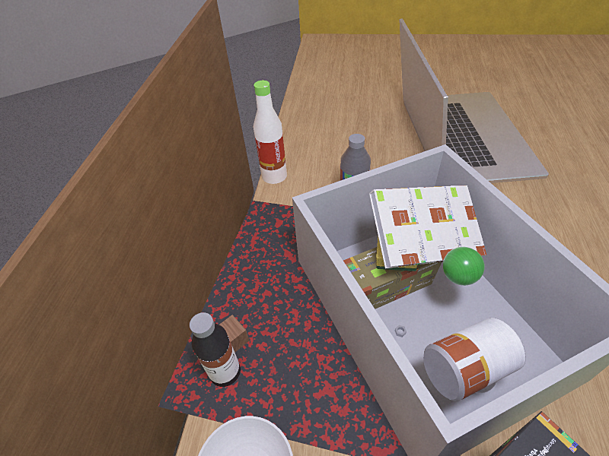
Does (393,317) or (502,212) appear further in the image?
(393,317)

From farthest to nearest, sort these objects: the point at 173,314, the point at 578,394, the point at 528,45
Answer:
the point at 528,45 → the point at 173,314 → the point at 578,394

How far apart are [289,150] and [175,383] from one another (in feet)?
1.976

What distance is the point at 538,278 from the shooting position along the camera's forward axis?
612mm

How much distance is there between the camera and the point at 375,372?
557mm

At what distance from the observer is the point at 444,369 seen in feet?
1.663

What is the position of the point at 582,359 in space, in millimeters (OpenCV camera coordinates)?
(314, 148, 458)

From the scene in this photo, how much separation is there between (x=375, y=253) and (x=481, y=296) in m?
0.210

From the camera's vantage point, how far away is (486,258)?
2.334 feet

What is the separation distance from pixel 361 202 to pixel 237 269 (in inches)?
10.54

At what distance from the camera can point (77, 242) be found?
793 millimetres

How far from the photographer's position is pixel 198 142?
1.355 m

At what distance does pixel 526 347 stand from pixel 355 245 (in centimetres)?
33.4

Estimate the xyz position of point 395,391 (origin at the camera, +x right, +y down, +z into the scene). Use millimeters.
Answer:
(114, 205, 506)

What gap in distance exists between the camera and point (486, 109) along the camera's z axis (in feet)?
3.511

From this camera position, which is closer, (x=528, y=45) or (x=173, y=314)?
(x=173, y=314)

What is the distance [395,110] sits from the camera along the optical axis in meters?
1.111

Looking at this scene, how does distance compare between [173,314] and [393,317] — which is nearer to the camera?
[393,317]

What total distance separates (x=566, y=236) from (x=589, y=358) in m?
0.404

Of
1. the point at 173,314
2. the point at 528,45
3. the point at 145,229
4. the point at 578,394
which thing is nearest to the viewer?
the point at 578,394

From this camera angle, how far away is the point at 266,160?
2.912 ft

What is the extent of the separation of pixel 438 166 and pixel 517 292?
254 mm

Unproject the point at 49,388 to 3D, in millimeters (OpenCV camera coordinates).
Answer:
(-467, 294, 742)
